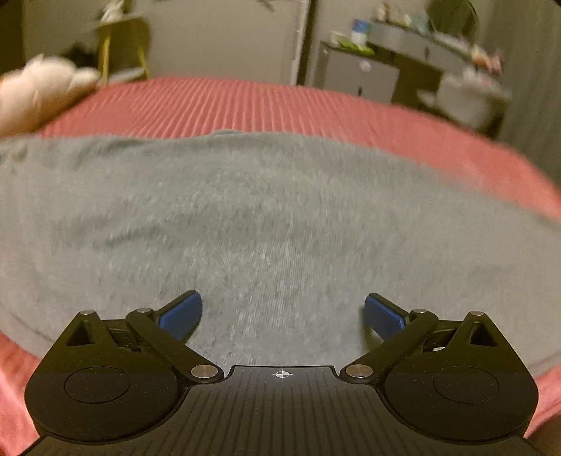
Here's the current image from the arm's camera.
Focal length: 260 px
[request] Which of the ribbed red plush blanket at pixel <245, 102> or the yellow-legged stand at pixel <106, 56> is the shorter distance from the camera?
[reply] The ribbed red plush blanket.
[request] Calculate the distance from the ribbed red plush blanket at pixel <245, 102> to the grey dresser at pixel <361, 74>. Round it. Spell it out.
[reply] One hundred twenty-one centimetres.
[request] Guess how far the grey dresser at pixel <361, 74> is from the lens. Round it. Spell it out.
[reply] One hundred twenty-nine centimetres.
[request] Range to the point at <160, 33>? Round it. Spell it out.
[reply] One hundred thirty-nine centimetres.
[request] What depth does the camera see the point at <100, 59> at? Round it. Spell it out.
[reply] One hundred nineteen centimetres.
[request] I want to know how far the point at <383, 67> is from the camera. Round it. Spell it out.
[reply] One hundred twenty-five centimetres.
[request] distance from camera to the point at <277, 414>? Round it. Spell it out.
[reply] Five centimetres.
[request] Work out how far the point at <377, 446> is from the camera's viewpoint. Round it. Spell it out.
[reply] Four centimetres.
